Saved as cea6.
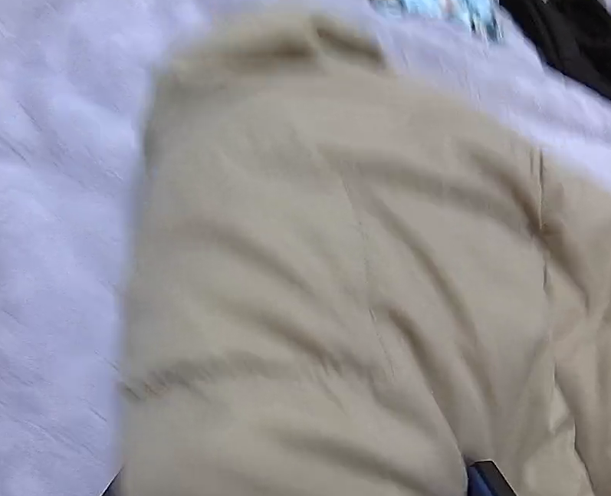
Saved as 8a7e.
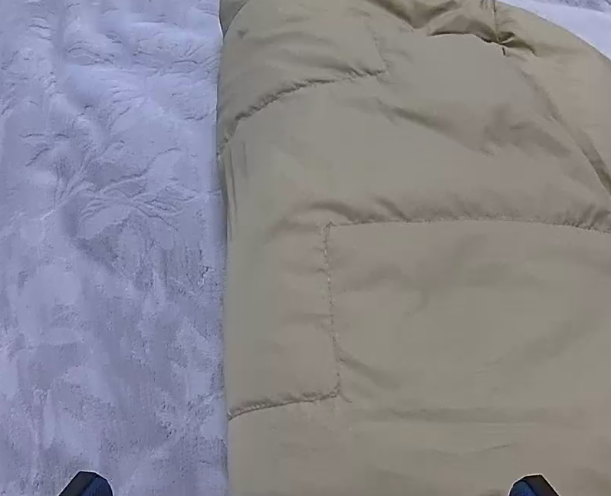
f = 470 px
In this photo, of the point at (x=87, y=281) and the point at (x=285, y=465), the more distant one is the point at (x=87, y=281).
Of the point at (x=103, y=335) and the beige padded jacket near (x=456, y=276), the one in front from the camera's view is the beige padded jacket near (x=456, y=276).
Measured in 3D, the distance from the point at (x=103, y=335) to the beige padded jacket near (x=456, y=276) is 18.1 cm.
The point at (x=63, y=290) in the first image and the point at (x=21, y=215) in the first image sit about 5.3 cm from each other.
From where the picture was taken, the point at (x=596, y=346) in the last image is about 13.5 cm away.
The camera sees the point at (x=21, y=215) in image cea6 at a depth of 21.2 cm.
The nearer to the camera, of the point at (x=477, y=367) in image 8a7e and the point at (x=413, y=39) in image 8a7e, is the point at (x=477, y=367) in image 8a7e.
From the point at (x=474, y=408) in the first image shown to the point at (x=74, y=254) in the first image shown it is 18.8 cm.
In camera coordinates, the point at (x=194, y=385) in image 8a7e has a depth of 21.8 cm.
